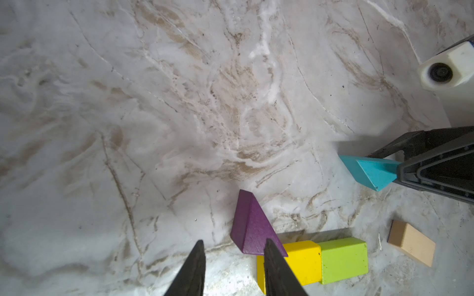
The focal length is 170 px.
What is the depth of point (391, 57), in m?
0.232
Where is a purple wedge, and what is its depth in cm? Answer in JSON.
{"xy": [252, 225], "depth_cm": 12.4}
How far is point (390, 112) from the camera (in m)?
0.223
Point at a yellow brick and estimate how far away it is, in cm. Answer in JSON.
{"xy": [304, 262], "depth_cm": 15.1}
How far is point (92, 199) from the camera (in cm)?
12.1
